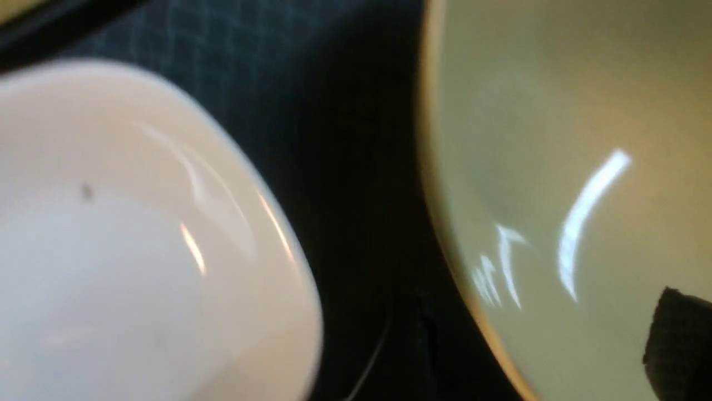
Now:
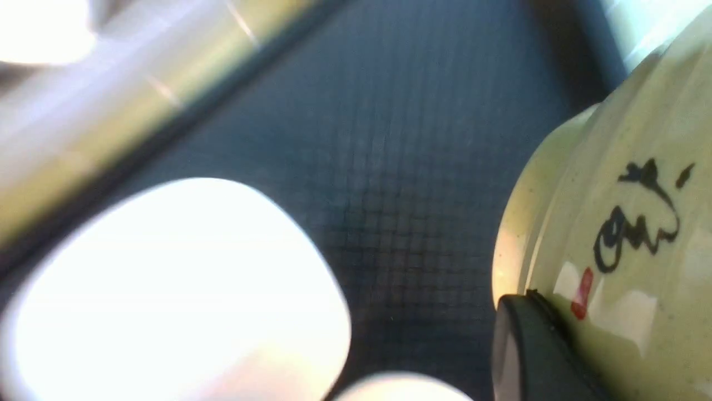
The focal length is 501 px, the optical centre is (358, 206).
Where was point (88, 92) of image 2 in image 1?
out of view
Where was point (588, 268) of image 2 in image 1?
moved
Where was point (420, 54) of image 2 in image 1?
out of view
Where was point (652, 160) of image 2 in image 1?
moved
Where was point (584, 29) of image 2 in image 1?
out of view
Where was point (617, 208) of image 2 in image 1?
moved
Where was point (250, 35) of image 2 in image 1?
out of view
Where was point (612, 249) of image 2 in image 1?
moved
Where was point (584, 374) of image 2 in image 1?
on the gripper
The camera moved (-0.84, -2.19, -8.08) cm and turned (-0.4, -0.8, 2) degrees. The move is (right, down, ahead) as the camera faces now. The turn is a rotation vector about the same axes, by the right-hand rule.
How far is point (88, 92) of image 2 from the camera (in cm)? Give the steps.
Same point in image 1: out of view, so can't triangulate
Estimated depth: about 22.0 cm
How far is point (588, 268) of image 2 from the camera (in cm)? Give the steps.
Same point in image 1: it moved, so can't triangulate
Estimated depth: about 9.4 cm
